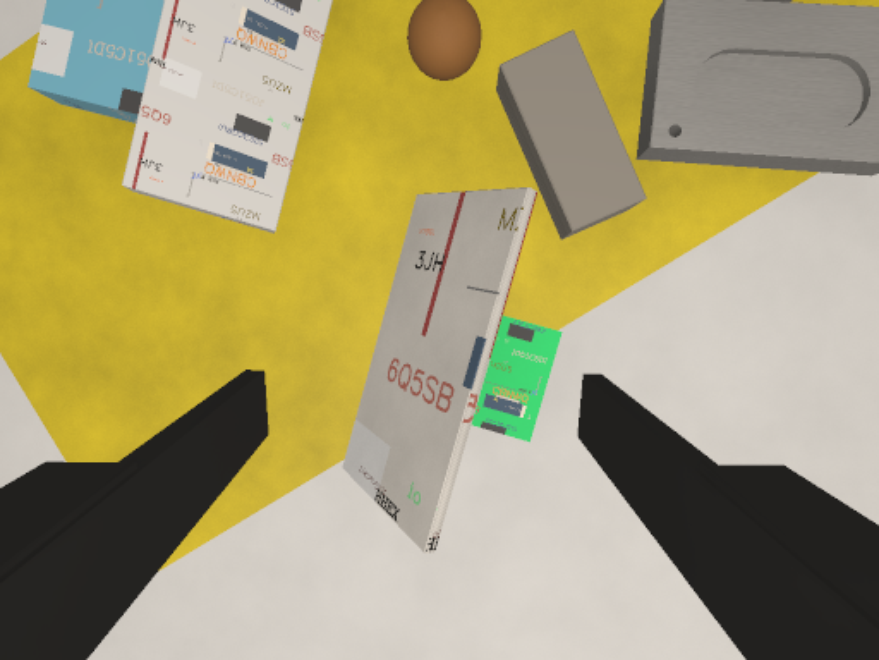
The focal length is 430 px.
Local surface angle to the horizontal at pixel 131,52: 0 deg
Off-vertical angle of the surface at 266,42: 63 deg
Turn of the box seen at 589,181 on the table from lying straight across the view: 66 deg
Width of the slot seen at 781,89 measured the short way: 3.9 centimetres
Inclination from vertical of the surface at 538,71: 90 deg
